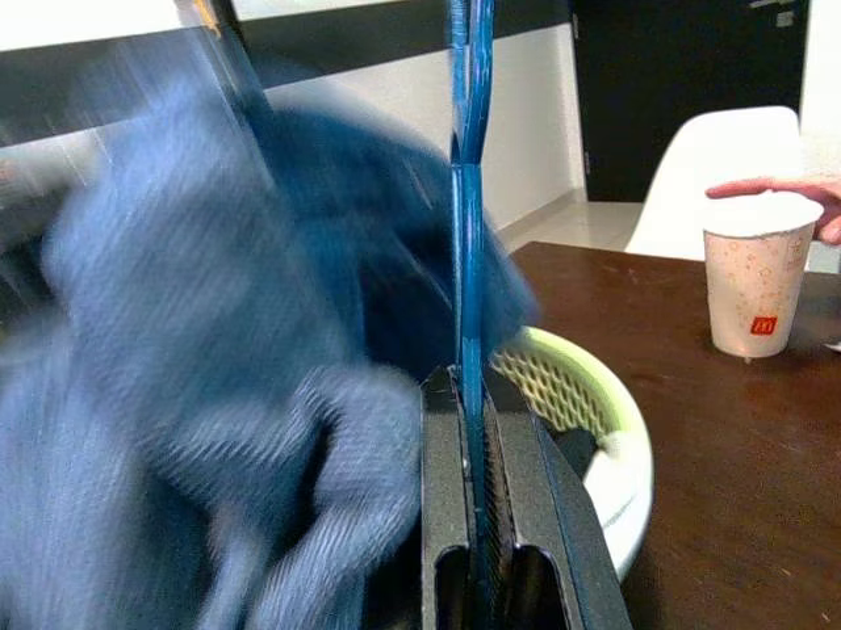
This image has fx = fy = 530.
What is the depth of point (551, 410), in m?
0.373
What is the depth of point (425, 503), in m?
0.073
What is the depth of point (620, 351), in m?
0.519
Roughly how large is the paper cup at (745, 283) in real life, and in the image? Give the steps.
True size ≈ 14.3 cm
Edge pixels: (728, 352), (769, 193)
Apparent size = √((769 - 728)² + (352 - 193)²) = 164 px
